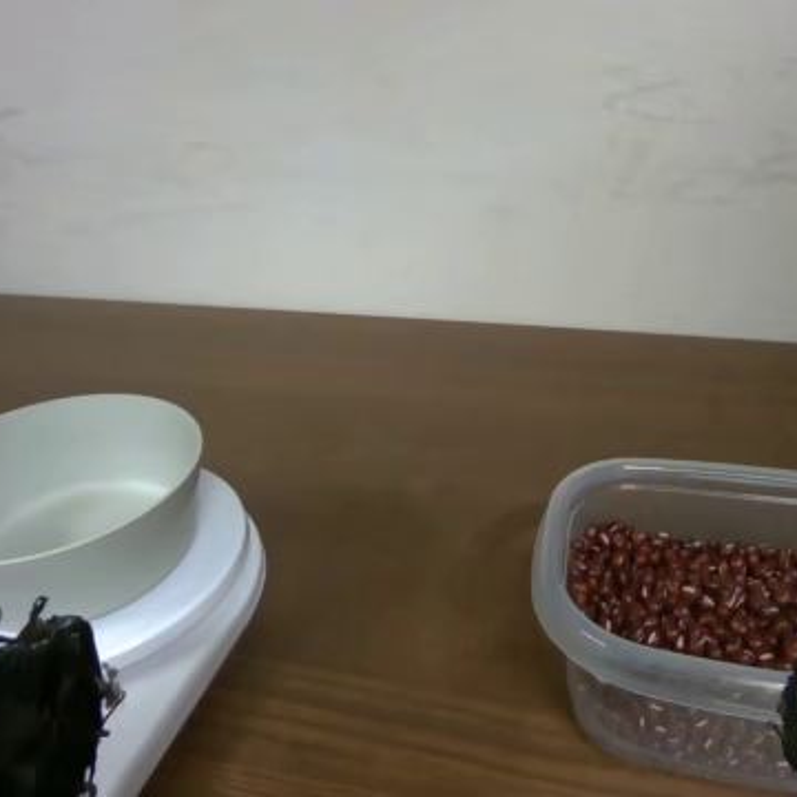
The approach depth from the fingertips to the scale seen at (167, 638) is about 5.6 inches.
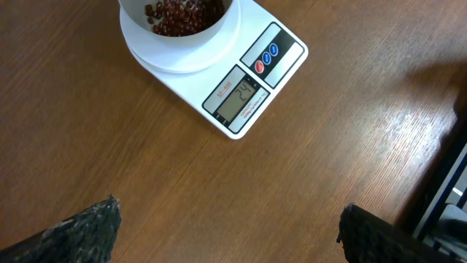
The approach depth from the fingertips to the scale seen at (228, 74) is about 8.6 inches.
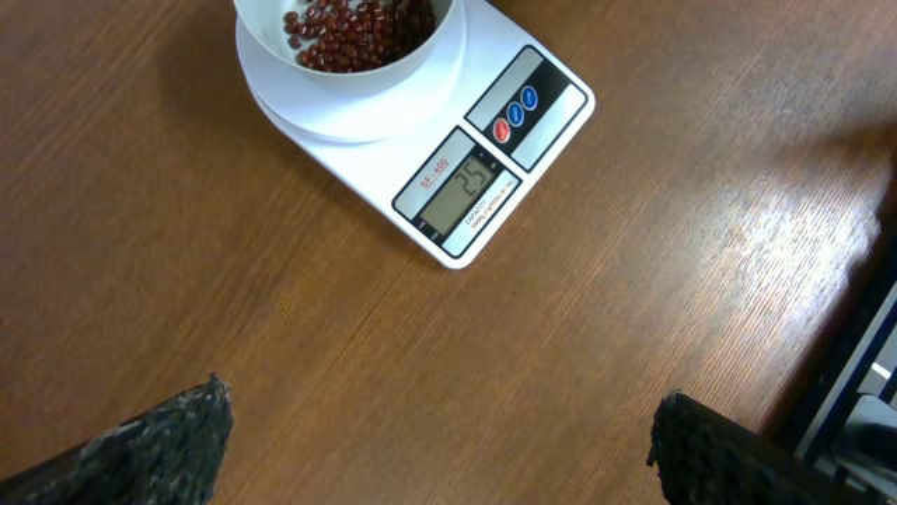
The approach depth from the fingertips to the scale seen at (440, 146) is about 8.6 inches.
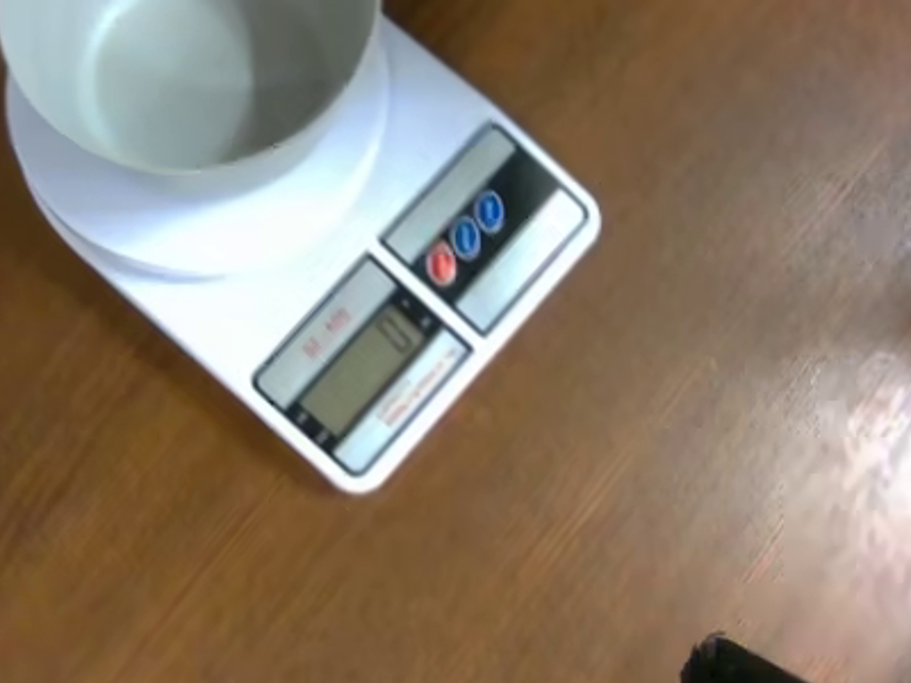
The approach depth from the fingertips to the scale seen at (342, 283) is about 8.0 inches.
